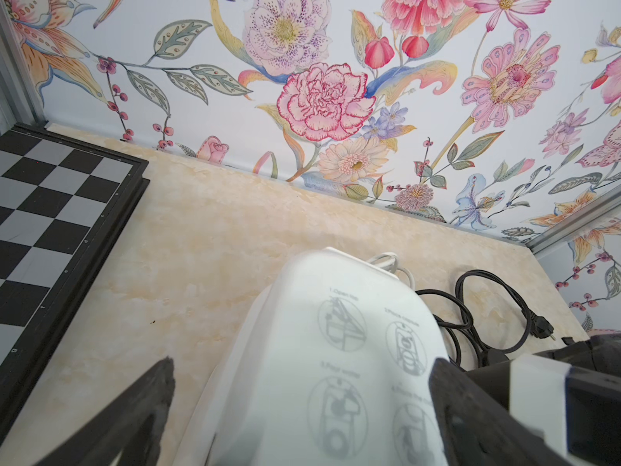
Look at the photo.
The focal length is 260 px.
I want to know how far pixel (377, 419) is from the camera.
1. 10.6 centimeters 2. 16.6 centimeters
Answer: 1. 10.6 centimeters
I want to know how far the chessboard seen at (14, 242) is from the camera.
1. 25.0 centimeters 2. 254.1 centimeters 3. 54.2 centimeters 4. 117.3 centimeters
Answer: 1. 25.0 centimeters
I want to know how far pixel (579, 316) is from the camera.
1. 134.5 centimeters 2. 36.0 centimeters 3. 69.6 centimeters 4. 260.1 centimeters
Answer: 3. 69.6 centimeters
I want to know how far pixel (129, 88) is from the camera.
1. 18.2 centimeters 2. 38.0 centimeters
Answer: 2. 38.0 centimeters
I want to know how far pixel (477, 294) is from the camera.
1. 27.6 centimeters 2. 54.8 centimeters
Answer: 2. 54.8 centimeters
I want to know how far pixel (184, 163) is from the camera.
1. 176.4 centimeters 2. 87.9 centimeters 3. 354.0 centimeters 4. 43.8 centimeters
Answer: 4. 43.8 centimeters
